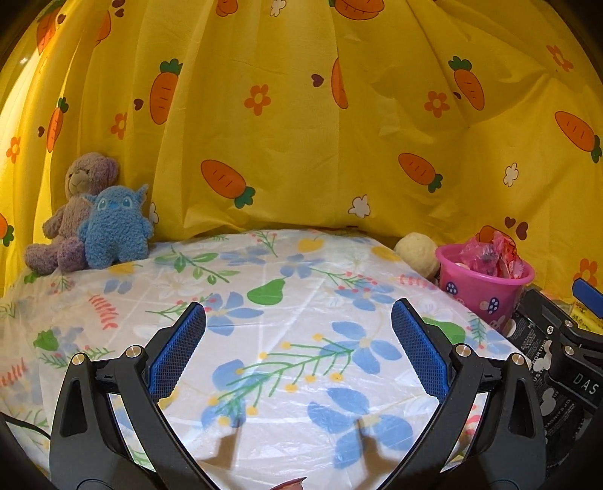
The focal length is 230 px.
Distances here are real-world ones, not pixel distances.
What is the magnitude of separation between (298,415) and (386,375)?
0.361 feet

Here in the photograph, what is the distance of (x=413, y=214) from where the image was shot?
0.66m

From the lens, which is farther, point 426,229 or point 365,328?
point 426,229

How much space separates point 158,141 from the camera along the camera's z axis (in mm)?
470

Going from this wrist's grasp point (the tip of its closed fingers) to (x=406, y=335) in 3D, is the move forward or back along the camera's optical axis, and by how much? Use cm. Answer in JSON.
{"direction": "back", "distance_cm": 4.0}

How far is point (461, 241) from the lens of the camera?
0.61 metres

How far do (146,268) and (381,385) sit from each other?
462 millimetres

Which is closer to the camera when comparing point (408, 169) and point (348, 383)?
point (348, 383)

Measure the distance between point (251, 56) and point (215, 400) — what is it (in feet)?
2.27

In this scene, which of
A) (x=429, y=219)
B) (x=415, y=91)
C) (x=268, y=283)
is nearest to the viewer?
(x=268, y=283)

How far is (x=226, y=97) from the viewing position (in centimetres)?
48.7

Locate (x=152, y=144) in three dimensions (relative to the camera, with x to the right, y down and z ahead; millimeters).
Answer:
(-373, -246, 465)

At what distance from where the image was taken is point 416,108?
1.716 ft

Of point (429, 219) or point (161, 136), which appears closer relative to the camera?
point (161, 136)

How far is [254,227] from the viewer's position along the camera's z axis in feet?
2.03

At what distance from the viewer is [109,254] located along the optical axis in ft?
1.26

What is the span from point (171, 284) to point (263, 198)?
32.0cm

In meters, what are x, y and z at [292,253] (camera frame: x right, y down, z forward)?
(-0.014, 0.031, 0.529)

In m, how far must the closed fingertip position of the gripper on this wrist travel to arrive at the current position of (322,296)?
0.25

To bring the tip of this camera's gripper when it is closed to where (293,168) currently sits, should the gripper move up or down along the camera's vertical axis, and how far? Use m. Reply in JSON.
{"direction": "up", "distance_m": 0.204}

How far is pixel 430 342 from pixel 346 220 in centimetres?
53.2

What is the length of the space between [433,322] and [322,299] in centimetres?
18.8

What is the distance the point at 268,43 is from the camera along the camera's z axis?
41.1 cm

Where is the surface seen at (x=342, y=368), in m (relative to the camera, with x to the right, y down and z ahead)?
(0.050, 0.146, 0.230)

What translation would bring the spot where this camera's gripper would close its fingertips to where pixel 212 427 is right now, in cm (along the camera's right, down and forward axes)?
(-7.8, 13.6, 1.5)

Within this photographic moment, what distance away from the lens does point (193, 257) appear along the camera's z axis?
47.1 centimetres

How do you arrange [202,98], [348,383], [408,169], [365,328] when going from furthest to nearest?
[408,169], [202,98], [365,328], [348,383]
